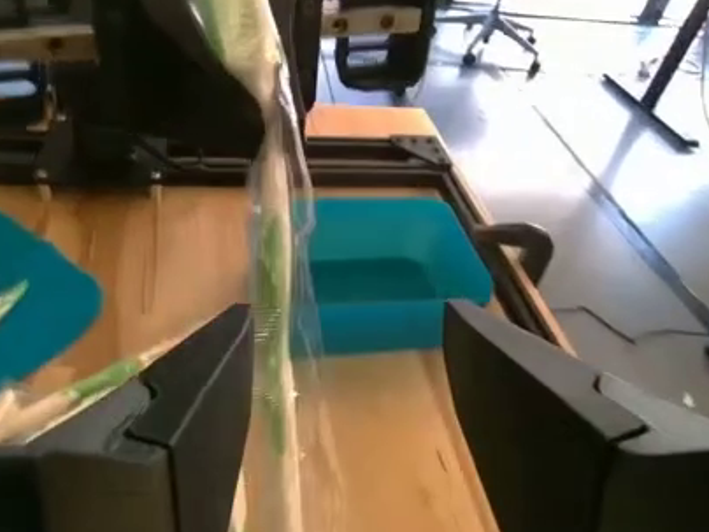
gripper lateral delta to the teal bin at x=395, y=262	8 centimeters to the right
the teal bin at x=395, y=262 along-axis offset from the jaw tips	41 centimeters
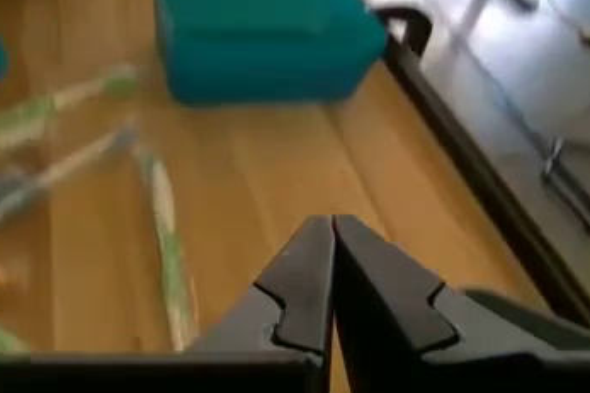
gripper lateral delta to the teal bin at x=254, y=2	4 centimeters to the left
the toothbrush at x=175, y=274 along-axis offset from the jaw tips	18 centimeters
